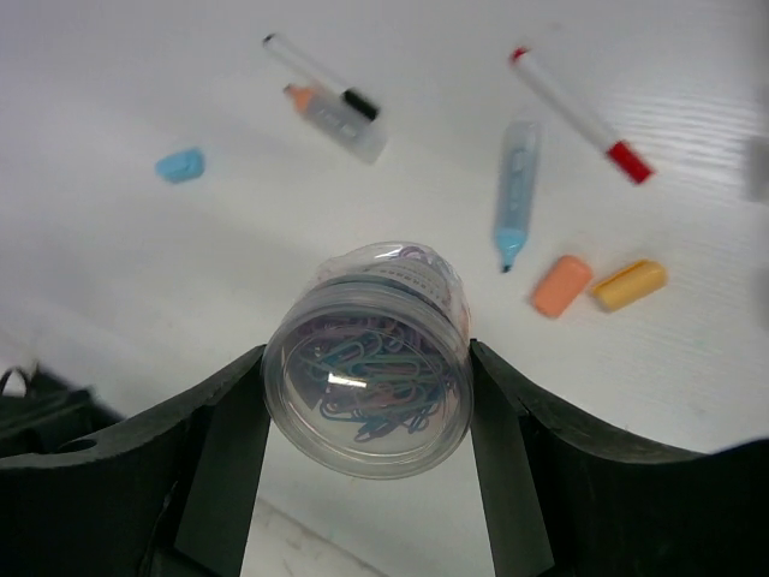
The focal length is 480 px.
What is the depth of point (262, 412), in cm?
13.2
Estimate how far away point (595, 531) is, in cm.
5.9
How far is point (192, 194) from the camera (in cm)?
44.7
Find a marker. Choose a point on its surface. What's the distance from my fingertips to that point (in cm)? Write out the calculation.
Where the fingertips would meet: at (370, 353), depth ~ 14.9 cm
Marker: at (532, 72), depth ~ 32.2 cm
Forward = object depth - fingertip depth = 32.2 - 14.9 = 17.3 cm
Right of the fingertips ~ 10.5 cm
Down from the fingertips ~ -16.9 cm
Straight-line distance = sqrt(forward**2 + right**2 + down**2) = sqrt(17.3**2 + 10.5**2 + (-16.9)**2) = 26.4 cm
